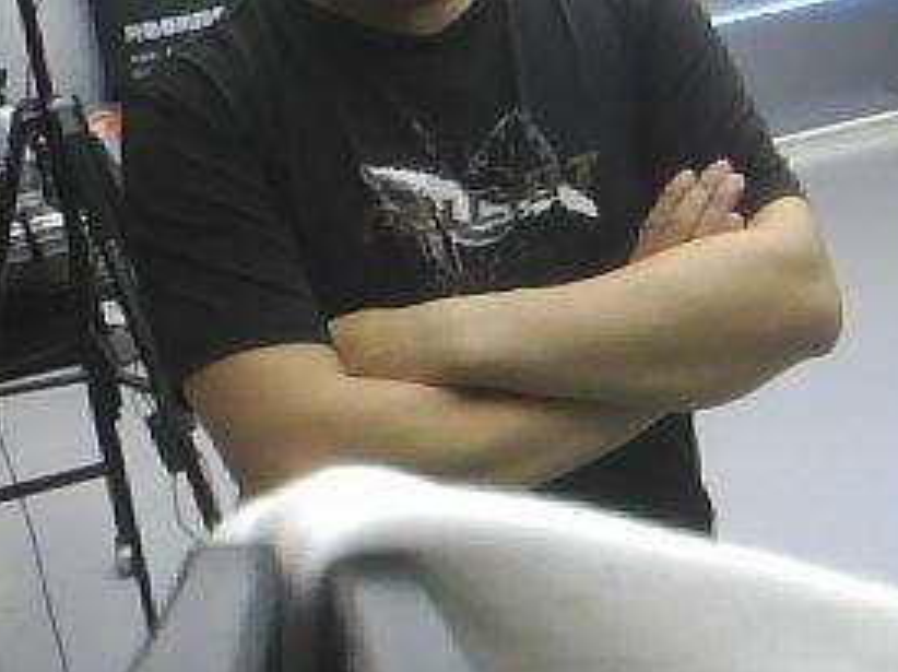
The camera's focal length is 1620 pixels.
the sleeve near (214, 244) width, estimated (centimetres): 9
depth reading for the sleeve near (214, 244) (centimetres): 92
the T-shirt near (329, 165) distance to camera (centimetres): 94
